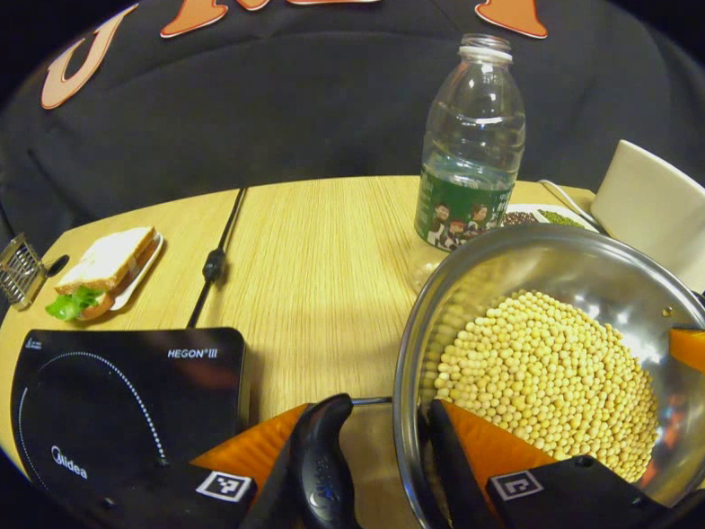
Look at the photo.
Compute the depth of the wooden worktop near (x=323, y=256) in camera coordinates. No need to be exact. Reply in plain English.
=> Looking through the camera, the wooden worktop near (x=323, y=256) is about 28 cm away.
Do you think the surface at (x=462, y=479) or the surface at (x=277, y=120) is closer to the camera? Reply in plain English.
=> Depth-wise, of the surface at (x=462, y=479) and the surface at (x=277, y=120), the nearer is the surface at (x=462, y=479).
